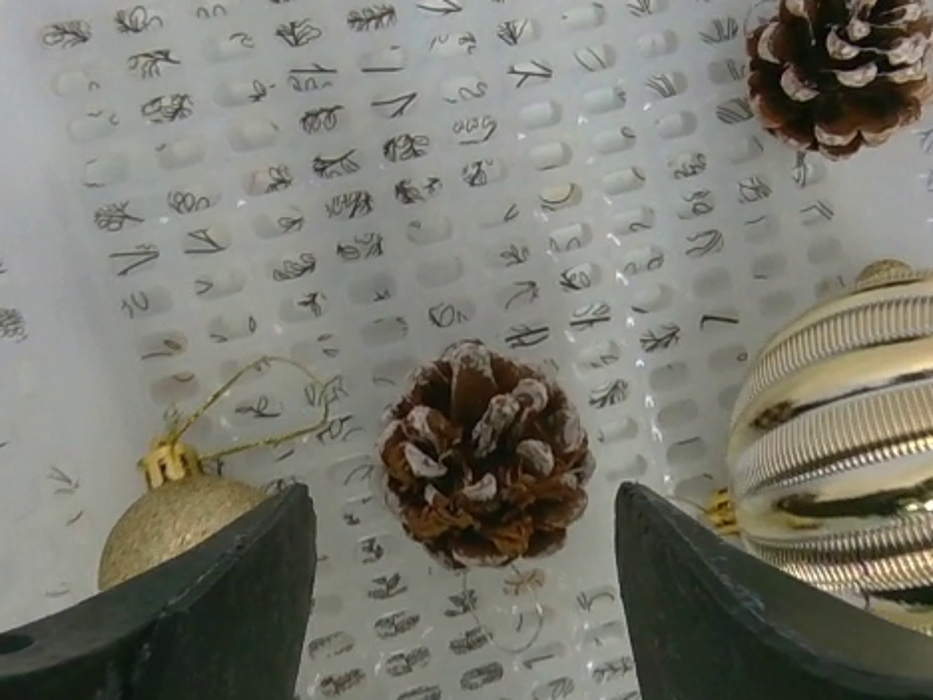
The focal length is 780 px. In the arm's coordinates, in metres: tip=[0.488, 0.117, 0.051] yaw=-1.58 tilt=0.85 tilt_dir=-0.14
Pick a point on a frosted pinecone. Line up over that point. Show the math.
Frosted pinecone: pixel (485, 455)
Going straight down, the gripper lands at: (453, 502)
Offset right in the image ≈ 0.007 m
Offset up in the image ≈ 0.009 m
Image right, in the arm's axes = (cos(yaw), sin(yaw)) = (cos(-1.58), sin(-1.58)) = (-0.009, -1.000)
Image up, in the arm's axes = (-sin(yaw), cos(yaw)) = (1.000, -0.009)
Move = offset right · image right + offset up · image up = 0.007 · (-0.009, -1.000) + 0.009 · (1.000, -0.009) = (0.009, -0.007) m
Target = tip + move = (0.488, 0.117) + (0.009, -0.007) = (0.497, 0.110) m
Distance to move = √(0.009² + (-0.007)²) = 0.011 m
Lined up to begin with (within 0.02 m)? 0.011 < 0.02, so yes
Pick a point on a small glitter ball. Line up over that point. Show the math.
Small glitter ball: pixel (178, 527)
Going straight down, the gripper lands at: (453, 502)
Offset right in the image ≈ -0.051 m
Offset up in the image ≈ -0.002 m
Image right, in the arm's axes = (cos(yaw), sin(yaw)) = (cos(-1.58), sin(-1.58)) = (-0.009, -1.000)
Image up, in the arm's axes = (-sin(yaw), cos(yaw)) = (1.000, -0.009)
Move = offset right · image right + offset up · image up = -0.051 · (-0.009, -1.000) + (-0.002) · (1.000, -0.009) = (-0.002, 0.051) m
Target = tip + move = (0.488, 0.117) + (-0.002, 0.051) = (0.486, 0.168) m
Distance to move = √((-0.002)² + 0.051²) = 0.051 m
Lined up to begin with (within 0.02 m)? 0.051 ≥ 0.02, so no
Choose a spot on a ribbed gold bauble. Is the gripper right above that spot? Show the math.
Ribbed gold bauble: pixel (920, 449)
Going straight down, the gripper lands at: (453, 502)
Offset right in the image ≈ 0.071 m
Offset up in the image ≈ 0.013 m
Image right, in the arm's axes = (cos(yaw), sin(yaw)) = (cos(-1.58), sin(-1.58)) = (-0.009, -1.000)
Image up, in the arm's axes = (-sin(yaw), cos(yaw)) = (1.000, -0.009)
Move = offset right · image right + offset up · image up = 0.071 · (-0.009, -1.000) + 0.013 · (1.000, -0.009) = (0.012, -0.071) m
Target = tip + move = (0.488, 0.117) + (0.012, -0.071) = (0.500, 0.046) m
Distance to move = √(0.012² + (-0.071)²) = 0.072 m
Lined up (within 0.02 m)? 0.072 ≥ 0.02, so no
